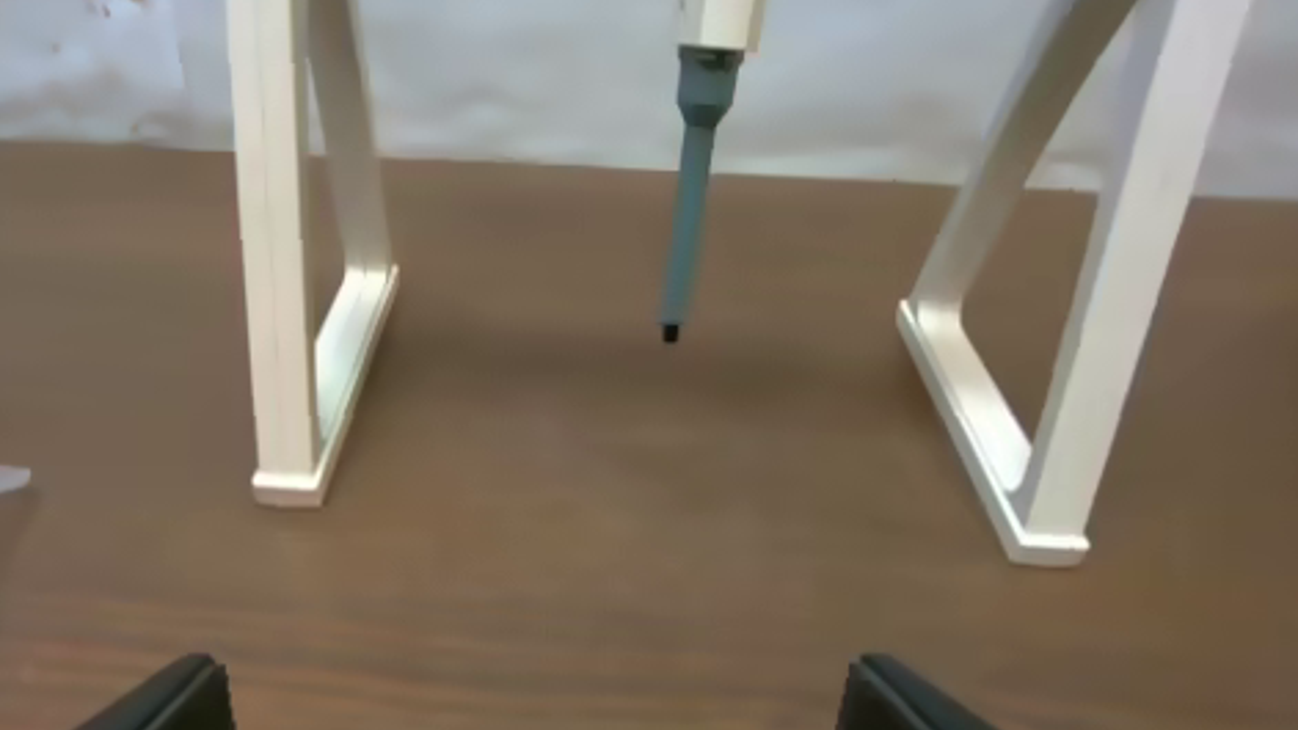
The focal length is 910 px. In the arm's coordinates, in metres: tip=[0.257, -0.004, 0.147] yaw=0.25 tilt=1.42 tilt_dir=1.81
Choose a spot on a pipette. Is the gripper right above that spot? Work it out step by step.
Pipette: pixel (709, 100)
Where the gripper would land: below the picture
Gap right in the picture: about 0.047 m
Gap up in the picture: about 0.195 m
Picture right, in the arm's axes = (cos(yaw), sin(yaw)) = (cos(0.25), sin(0.25)) = (0.969, 0.247)
Picture up, in the arm's axes = (-sin(yaw), cos(yaw)) = (-0.247, 0.969)
Move = gap right * picture right + gap up * picture up = 0.047 * (0.969, 0.247) + 0.195 * (-0.247, 0.969) = (-0.003, 0.201) m
Goal = tip + move = (0.257, -0.004) + (-0.003, 0.201) = (0.254, 0.197) m
Length of the move = sqrt((-0.003)^2 + 0.201^2) = 0.201 m
Lined up (within 0.02 m)? 0.201 >= 0.02, so no
